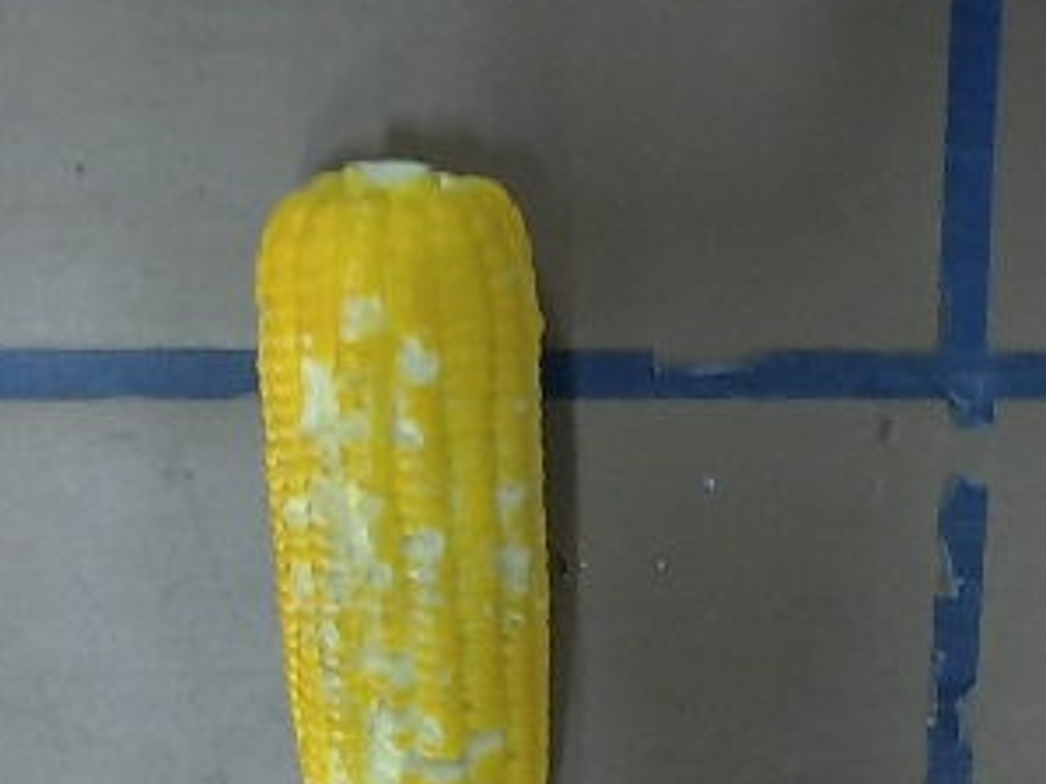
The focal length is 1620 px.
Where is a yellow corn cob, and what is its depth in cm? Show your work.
Position in the image: (397, 260)
Endpoints: (284, 636), (546, 626)
Size in pixels = sqrt((546 - 284)^2 + (636 - 626)^2) = 262 px
Physical size ≈ 4.7 cm
Depth = focal length * physical size / size in pixels = 1620 * 4.7 / 262 = 29.1 cm
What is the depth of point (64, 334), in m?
0.315
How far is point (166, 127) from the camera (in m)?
0.309
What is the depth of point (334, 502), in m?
0.276
